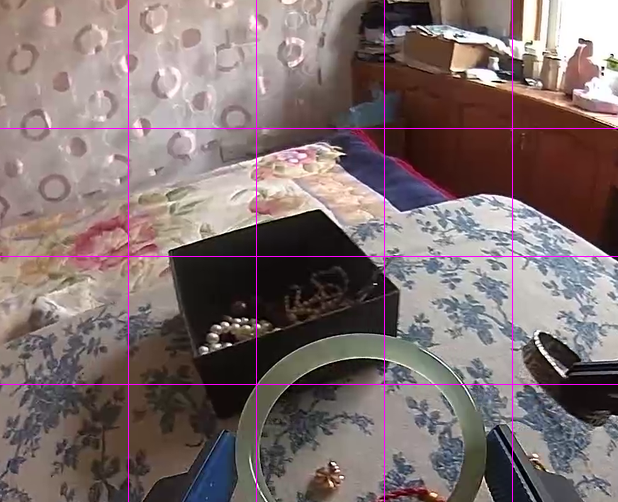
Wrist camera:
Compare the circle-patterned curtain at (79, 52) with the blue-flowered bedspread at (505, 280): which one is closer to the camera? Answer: the blue-flowered bedspread
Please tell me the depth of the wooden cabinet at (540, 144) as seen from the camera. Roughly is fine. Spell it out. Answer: one hundred thirty-two centimetres
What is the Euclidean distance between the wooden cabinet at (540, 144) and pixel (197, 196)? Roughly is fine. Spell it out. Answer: one hundred thirteen centimetres
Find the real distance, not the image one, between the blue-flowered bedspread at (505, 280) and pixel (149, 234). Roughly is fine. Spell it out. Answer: ninety-seven centimetres
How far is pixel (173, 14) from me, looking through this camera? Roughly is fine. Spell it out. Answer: one hundred seventy-two centimetres
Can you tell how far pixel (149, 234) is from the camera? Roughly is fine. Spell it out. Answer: one hundred eleven centimetres
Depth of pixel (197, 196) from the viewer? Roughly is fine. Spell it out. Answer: one hundred twenty-seven centimetres
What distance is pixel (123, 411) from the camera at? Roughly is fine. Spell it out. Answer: twenty-six centimetres
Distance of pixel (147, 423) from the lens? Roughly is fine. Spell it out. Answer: twenty-five centimetres
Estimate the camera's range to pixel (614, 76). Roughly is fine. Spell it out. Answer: one hundred twenty-four centimetres
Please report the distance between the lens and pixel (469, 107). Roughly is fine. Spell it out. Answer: one hundred fifty-eight centimetres
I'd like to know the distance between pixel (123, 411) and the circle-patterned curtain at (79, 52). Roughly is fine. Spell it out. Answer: one hundred ninety-one centimetres
